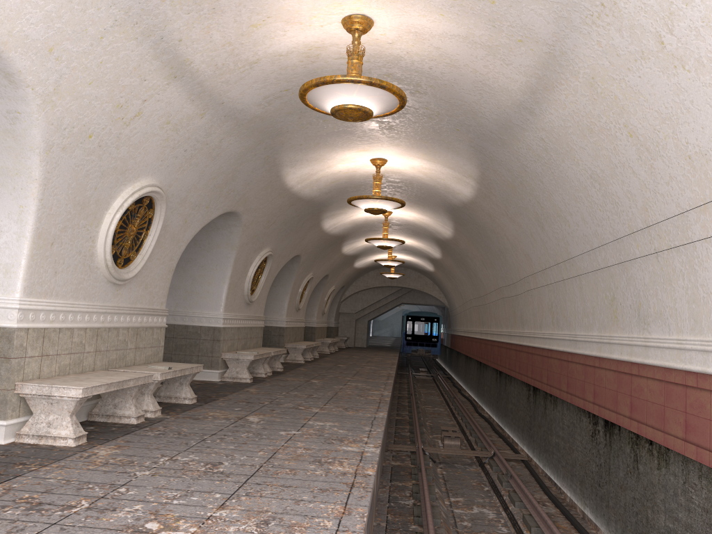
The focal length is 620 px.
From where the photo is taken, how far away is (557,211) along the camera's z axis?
25.3ft

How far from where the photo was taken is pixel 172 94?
19.7 ft

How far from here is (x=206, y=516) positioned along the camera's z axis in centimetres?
364

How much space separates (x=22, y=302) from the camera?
532cm

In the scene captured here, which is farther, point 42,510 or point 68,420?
point 68,420

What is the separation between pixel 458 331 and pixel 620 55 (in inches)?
861

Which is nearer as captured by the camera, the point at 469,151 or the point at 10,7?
the point at 10,7

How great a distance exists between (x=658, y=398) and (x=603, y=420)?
6.15 feet

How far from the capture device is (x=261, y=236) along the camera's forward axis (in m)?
12.0

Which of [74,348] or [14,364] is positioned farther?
[74,348]

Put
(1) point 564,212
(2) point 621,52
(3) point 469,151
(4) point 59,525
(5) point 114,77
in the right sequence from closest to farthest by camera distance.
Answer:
(4) point 59,525
(2) point 621,52
(5) point 114,77
(1) point 564,212
(3) point 469,151

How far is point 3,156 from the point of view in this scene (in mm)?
5075

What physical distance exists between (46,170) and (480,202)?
7318 mm

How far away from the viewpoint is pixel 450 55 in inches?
241

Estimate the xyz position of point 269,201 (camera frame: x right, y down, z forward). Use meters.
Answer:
(-1.51, -1.15, 10.78)

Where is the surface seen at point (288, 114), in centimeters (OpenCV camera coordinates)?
(-86, -194, 786)

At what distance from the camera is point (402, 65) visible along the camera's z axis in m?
6.66

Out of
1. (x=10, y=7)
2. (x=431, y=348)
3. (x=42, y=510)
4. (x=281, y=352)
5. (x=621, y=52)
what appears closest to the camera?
(x=42, y=510)

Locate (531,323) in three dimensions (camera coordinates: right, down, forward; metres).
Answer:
(3.14, 1.01, 11.03)

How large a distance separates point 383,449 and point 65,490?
4.01m

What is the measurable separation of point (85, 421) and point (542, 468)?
7.16m

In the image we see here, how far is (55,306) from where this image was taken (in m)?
5.85

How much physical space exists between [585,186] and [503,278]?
6.70 metres
